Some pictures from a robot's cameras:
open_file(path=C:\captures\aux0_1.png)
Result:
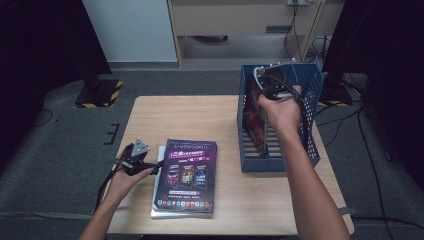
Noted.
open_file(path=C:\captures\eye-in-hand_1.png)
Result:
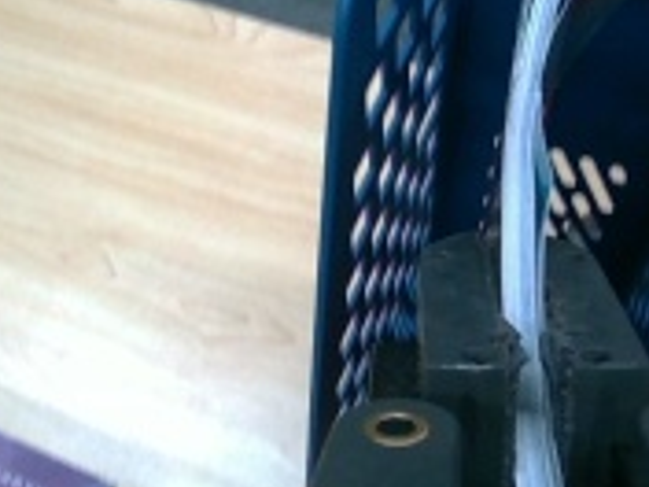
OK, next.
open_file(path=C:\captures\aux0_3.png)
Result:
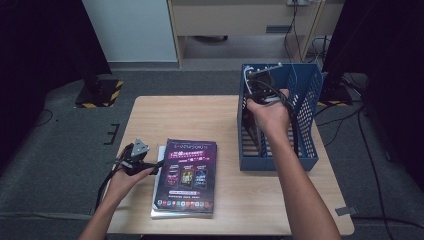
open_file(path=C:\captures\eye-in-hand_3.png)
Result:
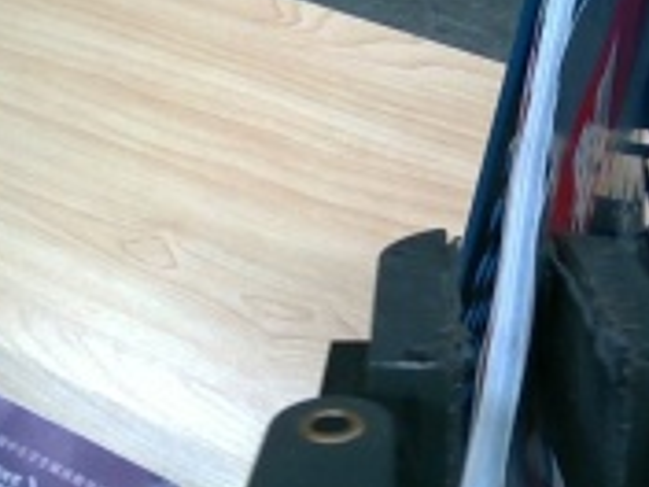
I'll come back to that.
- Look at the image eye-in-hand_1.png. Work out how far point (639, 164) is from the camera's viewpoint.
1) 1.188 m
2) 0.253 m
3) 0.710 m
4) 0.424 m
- 2) 0.253 m
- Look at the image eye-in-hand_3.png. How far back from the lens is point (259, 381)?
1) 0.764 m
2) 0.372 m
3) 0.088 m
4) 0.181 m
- 2) 0.372 m
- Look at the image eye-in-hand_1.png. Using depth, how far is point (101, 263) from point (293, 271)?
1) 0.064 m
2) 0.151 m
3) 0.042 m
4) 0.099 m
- 4) 0.099 m
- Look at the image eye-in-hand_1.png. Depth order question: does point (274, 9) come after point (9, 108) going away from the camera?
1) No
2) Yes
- 2) Yes
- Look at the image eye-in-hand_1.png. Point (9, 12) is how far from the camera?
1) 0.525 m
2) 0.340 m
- 1) 0.525 m
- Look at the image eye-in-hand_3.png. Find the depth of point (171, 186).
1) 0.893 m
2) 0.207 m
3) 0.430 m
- 3) 0.430 m
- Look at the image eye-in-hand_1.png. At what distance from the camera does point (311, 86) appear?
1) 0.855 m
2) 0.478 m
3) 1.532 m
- 2) 0.478 m
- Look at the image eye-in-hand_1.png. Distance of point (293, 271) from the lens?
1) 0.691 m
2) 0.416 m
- 2) 0.416 m
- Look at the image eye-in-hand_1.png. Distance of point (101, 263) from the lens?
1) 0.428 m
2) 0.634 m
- 1) 0.428 m
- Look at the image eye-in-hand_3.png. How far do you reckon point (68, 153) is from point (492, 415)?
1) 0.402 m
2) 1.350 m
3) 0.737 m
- 1) 0.402 m
